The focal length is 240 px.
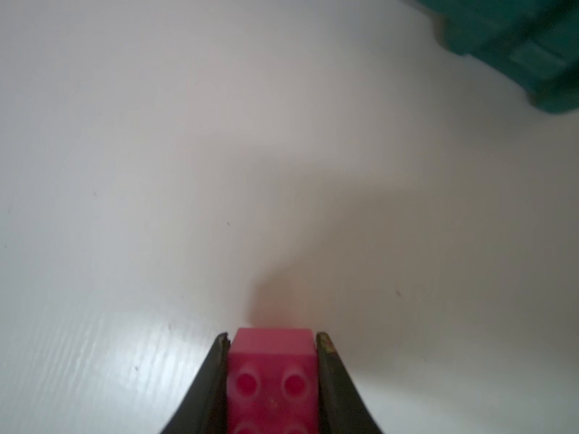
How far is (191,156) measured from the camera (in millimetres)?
110

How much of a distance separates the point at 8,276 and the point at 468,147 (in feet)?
0.727

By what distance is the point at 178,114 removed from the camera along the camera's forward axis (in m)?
0.110

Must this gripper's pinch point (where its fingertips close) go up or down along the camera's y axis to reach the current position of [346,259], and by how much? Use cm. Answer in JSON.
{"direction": "up", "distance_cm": 3.1}

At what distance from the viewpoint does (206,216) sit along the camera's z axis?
0.110m

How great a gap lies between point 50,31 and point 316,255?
0.161 meters

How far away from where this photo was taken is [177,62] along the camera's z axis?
11.1 cm

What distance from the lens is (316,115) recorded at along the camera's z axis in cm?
11.6

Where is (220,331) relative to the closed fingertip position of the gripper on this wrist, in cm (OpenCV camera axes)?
(-2.5, 0.0, 1.5)

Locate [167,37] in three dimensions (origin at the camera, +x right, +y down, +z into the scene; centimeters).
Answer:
(-5.8, -8.0, 11.0)

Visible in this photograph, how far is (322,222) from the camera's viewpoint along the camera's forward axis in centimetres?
11.6

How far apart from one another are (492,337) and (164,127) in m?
0.178

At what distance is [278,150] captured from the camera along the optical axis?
0.114 metres

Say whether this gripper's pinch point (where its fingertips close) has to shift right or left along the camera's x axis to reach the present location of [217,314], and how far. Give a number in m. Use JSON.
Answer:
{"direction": "left", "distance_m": 0.026}

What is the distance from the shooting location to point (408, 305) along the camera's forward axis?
0.389 feet

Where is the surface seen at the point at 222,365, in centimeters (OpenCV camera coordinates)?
(-2.2, 4.4, 7.6)

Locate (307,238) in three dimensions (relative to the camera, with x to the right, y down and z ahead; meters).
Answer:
(0.008, 0.009, 0.115)

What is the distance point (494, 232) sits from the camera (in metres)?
0.122

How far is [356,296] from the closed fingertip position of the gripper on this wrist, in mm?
46

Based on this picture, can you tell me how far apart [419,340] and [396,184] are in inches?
2.70

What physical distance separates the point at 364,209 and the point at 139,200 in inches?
4.14

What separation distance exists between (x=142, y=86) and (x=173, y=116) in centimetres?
2.0
